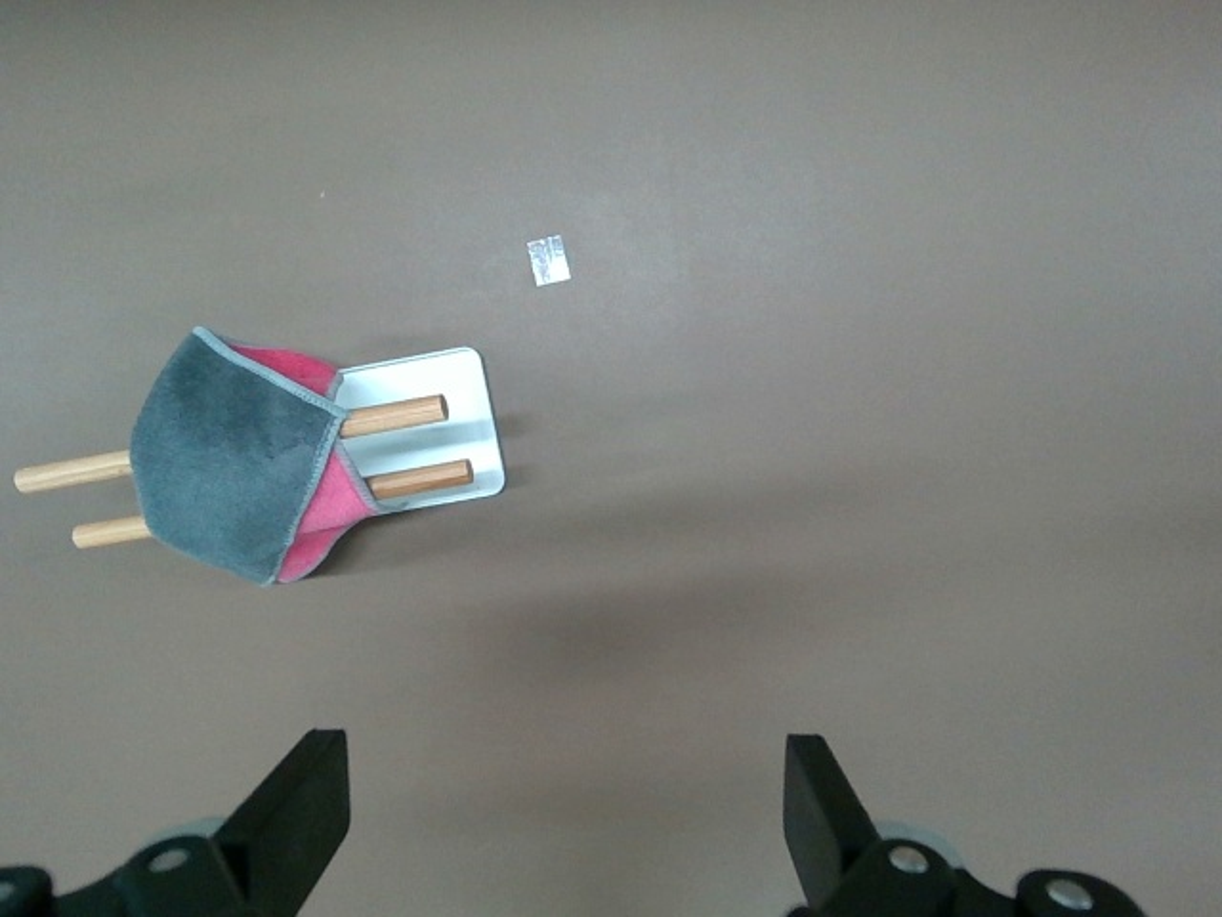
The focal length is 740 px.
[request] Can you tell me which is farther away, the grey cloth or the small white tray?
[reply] small white tray
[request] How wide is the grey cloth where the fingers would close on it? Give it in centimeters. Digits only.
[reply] 10.4
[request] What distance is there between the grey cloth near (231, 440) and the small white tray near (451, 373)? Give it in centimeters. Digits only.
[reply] 15.9
